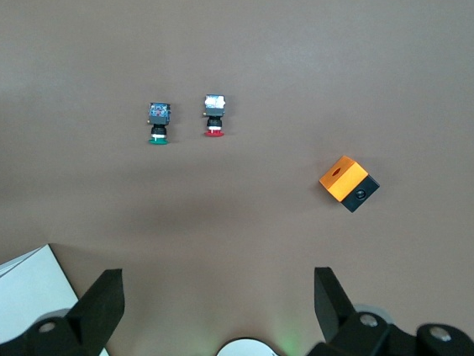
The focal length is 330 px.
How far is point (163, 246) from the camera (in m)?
0.689
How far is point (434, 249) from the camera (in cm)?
68.0
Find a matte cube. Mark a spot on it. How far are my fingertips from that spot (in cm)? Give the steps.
Where the fingertips would meet: at (219, 273), depth ≈ 16.4 cm
Matte cube: at (345, 181), depth ≈ 58.1 cm
Ahead = object depth - fingertip depth = 58.1 - 16.4 = 41.7 cm
Right of the fingertips ≈ 19.9 cm
Down from the fingertips ≈ -1.3 cm
Distance = √(ahead² + right² + down²) = √(41.7² + 19.9² + (-1.3)²) = 46.2 cm
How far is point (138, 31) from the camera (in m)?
0.618
